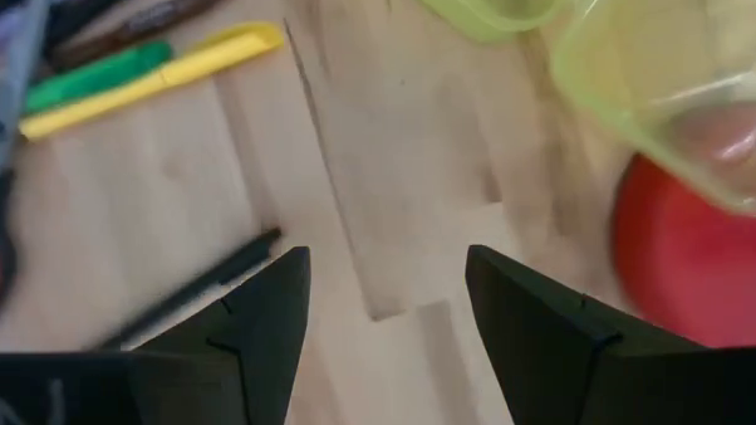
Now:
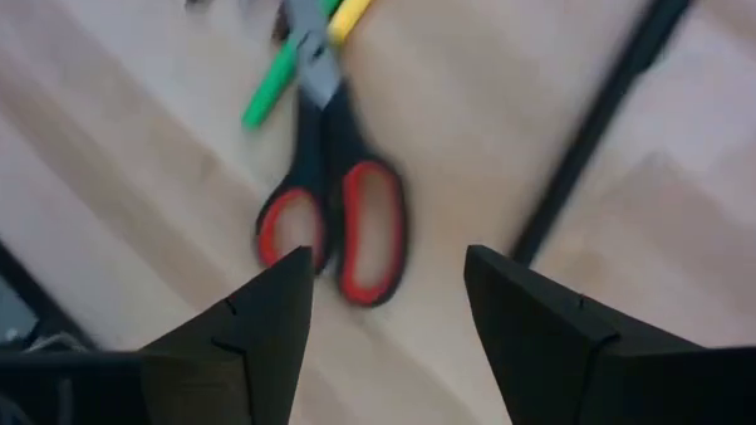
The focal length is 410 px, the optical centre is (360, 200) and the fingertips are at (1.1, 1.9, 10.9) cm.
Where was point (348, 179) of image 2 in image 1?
out of view
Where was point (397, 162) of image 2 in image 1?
[21, 256]
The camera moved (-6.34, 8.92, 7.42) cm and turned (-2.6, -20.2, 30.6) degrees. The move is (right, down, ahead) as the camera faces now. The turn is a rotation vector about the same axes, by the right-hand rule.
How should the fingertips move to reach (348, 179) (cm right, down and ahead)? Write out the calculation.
Same point in image 1: out of view, so can't triangulate
Depth ≈ 17.8 cm
Right of the camera = (x − centre x) × depth / focal length = (348 − 360) × 17.8 / 410 = -0.5 cm
Down from the camera = (y − centre y) × depth / focal length = (179 − 200) × 17.8 / 410 = -0.9 cm
From the fingertips = (right, down, depth) − fingertips = (-0.5, -0.9, 17.8) − (1.1, 1.9, 10.9) = (-1.6, -2.8, 6.9) cm
Would closing now pinch that exact spot? no
